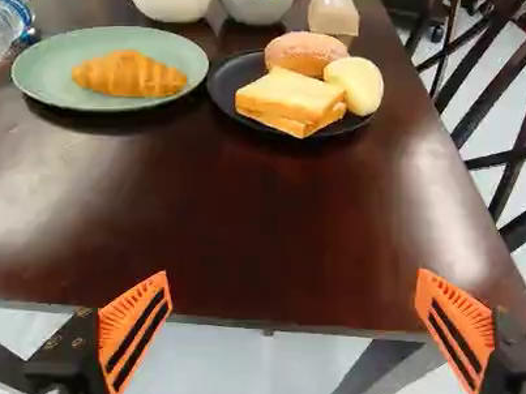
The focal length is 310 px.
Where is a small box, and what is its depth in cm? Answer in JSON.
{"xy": [332, 15], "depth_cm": 58.0}
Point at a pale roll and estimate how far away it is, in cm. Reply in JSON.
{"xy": [356, 84], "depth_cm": 42.6}
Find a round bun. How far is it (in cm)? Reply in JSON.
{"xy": [304, 51], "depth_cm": 47.5}
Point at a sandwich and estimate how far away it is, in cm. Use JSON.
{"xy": [287, 98], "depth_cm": 37.3}
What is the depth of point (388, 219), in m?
0.327
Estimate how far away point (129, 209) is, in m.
0.298
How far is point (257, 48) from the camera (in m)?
0.581
